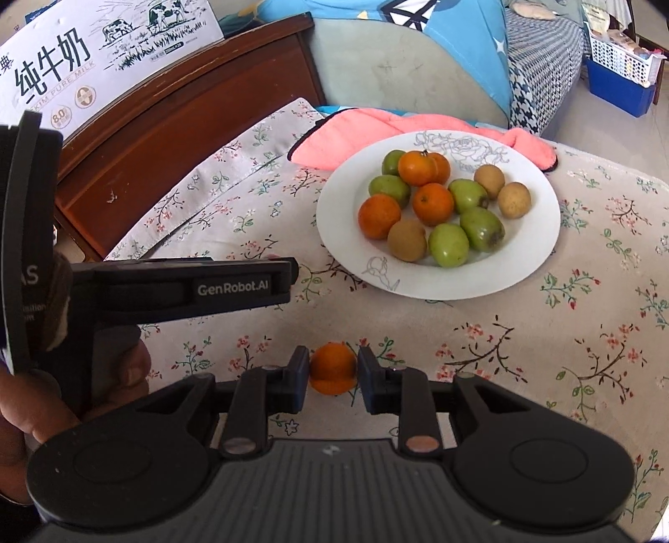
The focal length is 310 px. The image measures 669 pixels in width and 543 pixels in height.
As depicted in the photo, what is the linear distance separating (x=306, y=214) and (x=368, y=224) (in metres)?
0.085

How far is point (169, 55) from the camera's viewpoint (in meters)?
0.310

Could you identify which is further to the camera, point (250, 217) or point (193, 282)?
point (250, 217)

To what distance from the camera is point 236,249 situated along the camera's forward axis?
11.33 inches

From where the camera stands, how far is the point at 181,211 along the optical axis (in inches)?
13.88

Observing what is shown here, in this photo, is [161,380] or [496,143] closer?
[161,380]

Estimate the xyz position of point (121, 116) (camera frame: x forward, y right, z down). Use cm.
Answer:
(26.6, -24.3, -19.3)

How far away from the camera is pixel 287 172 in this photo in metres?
0.358

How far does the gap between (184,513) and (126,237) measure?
383 millimetres

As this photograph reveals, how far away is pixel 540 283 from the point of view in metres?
0.181

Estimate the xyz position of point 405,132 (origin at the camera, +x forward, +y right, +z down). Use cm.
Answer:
(30.9, 8.3, -16.5)

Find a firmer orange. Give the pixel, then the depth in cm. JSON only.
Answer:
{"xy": [333, 369], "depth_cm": 13.2}

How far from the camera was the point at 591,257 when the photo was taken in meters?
0.178

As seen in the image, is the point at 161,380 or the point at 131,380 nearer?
the point at 131,380

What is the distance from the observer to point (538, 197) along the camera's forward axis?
0.208 m

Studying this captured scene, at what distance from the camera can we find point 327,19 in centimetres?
35.8

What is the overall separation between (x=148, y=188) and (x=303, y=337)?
1.000 ft

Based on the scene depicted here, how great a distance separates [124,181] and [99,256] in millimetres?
109
